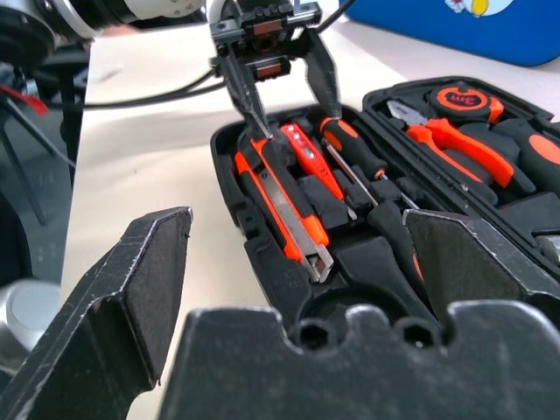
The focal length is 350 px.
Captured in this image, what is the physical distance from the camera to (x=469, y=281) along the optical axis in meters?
0.072

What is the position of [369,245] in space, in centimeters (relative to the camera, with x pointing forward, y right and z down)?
(21.4, 5.8, 2.3)

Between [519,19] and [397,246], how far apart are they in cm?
40.1

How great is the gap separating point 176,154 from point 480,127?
278 mm

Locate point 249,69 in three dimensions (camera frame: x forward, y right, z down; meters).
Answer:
(0.248, -0.019, -0.100)

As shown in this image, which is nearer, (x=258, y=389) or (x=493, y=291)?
(x=258, y=389)

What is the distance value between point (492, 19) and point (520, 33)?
0.039m

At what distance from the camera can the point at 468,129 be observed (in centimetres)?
29.9

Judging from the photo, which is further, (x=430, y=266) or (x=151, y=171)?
(x=151, y=171)

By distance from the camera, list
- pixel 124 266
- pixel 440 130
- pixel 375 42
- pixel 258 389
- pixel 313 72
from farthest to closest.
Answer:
pixel 375 42
pixel 440 130
pixel 313 72
pixel 124 266
pixel 258 389

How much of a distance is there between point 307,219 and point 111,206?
0.165 m

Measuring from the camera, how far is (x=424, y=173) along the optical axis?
0.834 ft

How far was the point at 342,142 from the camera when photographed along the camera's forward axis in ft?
0.980

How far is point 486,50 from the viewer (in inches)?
18.12

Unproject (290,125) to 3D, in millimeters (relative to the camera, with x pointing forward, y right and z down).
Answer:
(320, 13, -77)

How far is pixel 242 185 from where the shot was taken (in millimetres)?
269

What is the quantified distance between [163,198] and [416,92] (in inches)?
10.68

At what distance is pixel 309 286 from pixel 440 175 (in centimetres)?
13.4

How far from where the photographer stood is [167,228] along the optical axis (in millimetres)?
80

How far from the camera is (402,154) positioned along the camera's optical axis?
0.273 meters

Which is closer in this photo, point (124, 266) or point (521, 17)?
point (124, 266)

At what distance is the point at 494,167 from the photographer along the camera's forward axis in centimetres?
26.2

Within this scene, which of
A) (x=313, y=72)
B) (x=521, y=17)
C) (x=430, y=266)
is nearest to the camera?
(x=430, y=266)
